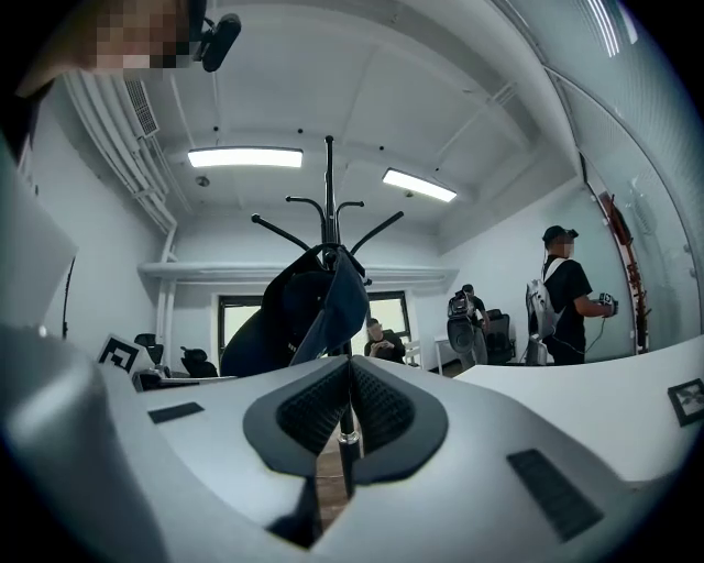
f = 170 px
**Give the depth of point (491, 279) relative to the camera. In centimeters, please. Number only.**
247.9

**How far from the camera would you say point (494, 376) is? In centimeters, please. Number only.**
62.1

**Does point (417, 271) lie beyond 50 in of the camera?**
Yes.

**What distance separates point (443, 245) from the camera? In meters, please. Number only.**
3.483

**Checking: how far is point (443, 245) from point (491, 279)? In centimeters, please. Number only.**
132.9

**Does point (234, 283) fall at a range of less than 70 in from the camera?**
No.

